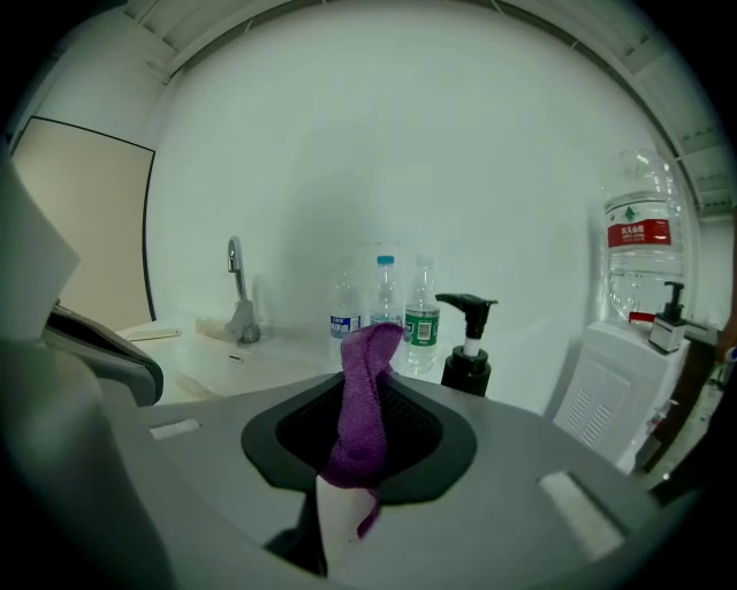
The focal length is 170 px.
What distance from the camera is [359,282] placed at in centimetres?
39.8

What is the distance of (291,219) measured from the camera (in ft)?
1.32

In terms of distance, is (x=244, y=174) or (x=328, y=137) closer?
(x=328, y=137)

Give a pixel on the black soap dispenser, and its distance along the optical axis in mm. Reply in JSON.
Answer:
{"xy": [468, 345], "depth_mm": 83}

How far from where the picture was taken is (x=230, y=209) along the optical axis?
1.385 feet

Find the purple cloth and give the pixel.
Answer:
[364,407]

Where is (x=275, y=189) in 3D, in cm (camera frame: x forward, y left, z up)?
(39.6, 24.9, 27.7)

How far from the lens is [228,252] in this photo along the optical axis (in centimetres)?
27.2

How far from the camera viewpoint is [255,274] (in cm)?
43.5

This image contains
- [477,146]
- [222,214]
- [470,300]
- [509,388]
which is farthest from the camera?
[222,214]

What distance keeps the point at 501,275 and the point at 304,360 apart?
1.592 ft

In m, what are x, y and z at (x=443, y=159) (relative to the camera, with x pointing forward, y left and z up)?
(0.336, -0.180, 0.316)

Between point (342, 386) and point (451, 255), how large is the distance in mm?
366

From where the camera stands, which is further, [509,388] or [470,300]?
[509,388]

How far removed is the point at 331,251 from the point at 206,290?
0.48 metres

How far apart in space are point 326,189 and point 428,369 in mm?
459

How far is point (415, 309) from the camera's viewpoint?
0.30m

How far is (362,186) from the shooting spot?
0.37m

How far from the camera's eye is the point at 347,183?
37.4 centimetres
